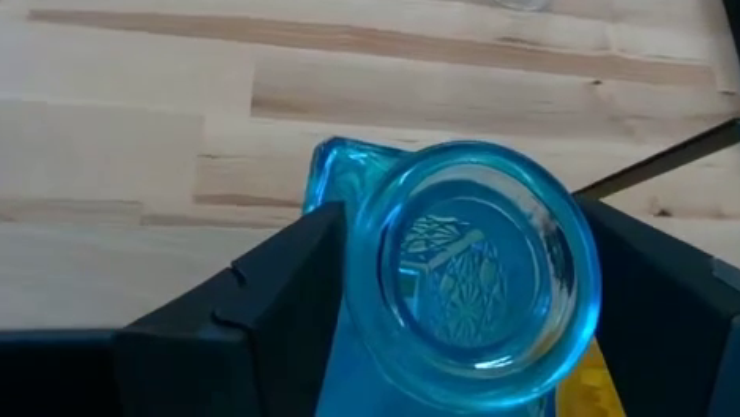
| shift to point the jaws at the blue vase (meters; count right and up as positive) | (+0.001, -0.006) |
